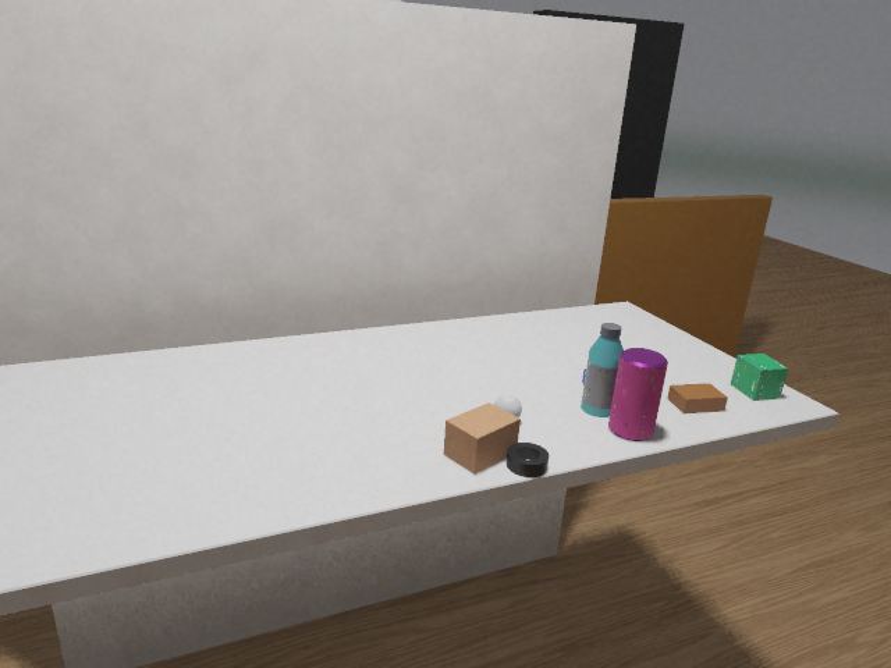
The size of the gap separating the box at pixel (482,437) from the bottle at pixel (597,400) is 0.17 m.
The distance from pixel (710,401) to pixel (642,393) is 0.19 m.
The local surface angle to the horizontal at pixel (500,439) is 90 deg.
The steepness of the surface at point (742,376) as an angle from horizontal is 90 deg.
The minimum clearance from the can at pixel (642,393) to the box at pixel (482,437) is 0.16 m.
